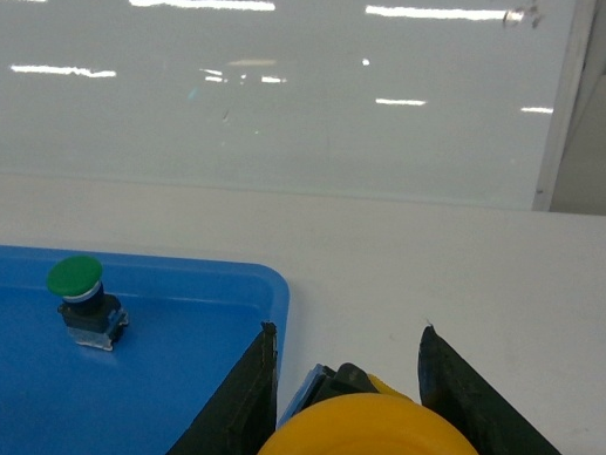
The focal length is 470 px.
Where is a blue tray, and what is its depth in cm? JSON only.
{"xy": [40, 422], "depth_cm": 33.4}
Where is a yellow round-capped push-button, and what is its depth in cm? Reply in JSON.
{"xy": [355, 452], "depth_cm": 6.5}
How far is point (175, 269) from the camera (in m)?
0.404
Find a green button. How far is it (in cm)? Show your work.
Pixel: (76, 273)
Edge pixels: (48, 276), (100, 276)
Size in the image = 100 - 48 = 52 px
Physical size ≈ 3.8 cm
Depth = focal length * physical size / size in the image = 470 * 3.8 / 52 = 34.3 cm
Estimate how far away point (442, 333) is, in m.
0.400
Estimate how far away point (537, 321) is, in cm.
41.3
